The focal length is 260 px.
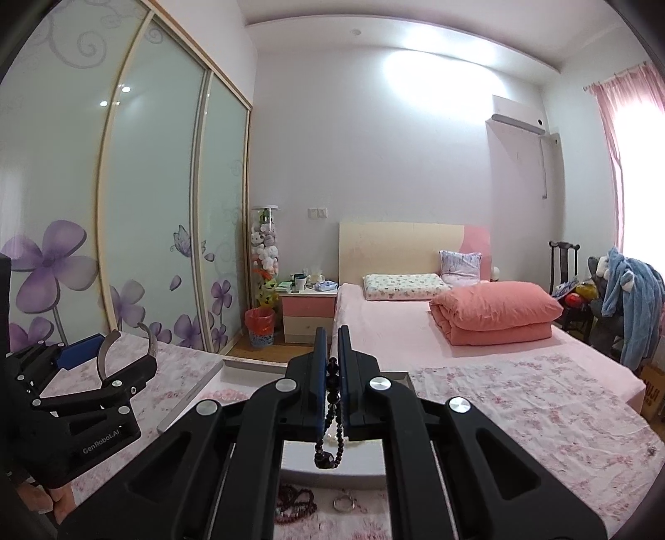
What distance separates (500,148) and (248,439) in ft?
9.840

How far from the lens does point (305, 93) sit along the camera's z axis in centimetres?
211.6

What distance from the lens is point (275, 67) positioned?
81.53 inches

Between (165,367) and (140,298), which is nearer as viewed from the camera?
(165,367)

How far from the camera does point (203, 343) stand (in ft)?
5.202

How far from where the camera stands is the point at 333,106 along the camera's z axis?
212.5cm

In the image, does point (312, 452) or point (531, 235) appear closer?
point (312, 452)

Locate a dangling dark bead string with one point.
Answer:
[331,432]

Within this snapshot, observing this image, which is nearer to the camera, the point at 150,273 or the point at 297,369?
the point at 297,369

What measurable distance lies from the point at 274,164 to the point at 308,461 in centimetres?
240.8

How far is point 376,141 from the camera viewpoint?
216.0cm

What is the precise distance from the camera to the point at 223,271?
6.304 ft

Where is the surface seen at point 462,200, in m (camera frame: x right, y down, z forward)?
(1.248, -0.660, 2.179)

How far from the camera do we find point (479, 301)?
1.121 meters

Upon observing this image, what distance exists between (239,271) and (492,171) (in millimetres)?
2677

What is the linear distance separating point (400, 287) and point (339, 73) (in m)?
2.188

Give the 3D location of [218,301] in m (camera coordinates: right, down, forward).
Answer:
(-0.871, 0.247, 1.817)

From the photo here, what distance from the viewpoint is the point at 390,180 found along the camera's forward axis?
7.237ft
